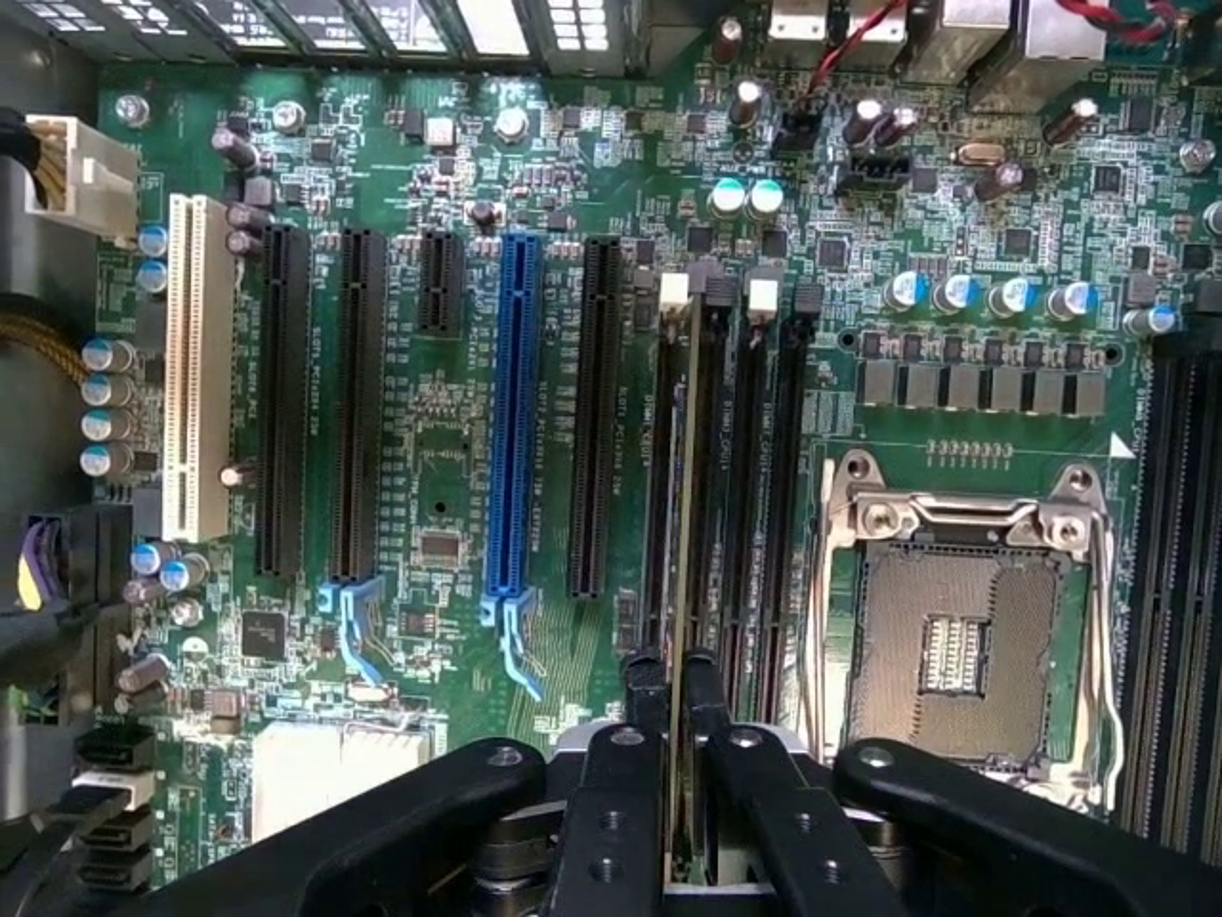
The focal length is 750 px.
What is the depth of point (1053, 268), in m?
0.187
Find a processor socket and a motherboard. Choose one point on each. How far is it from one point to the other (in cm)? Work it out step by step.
Processor socket: at (967, 642), depth ≈ 19.2 cm
Motherboard: at (436, 501), depth ≈ 19.9 cm
Difference in the image plane ≈ 14.3 cm
Depth difference = 19.9 − 19.2 = 0.7 cm
Straight-line distance = √(difference in the image plane² + depth difference²) = √(14.3² + 0.7²) = 14.3 cm
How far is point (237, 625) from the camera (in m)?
0.203
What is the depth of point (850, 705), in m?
0.194
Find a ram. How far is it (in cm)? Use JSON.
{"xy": [676, 478], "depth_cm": 19.2}
